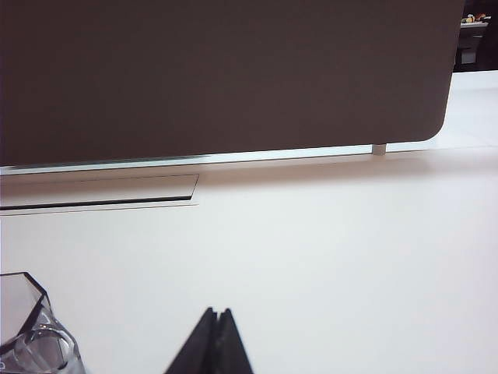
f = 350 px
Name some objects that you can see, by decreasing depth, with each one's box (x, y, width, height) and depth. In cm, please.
dark brown divider panel: [0, 0, 463, 166], 56.1 cm
clear glass cup: [0, 273, 85, 101], 18.2 cm

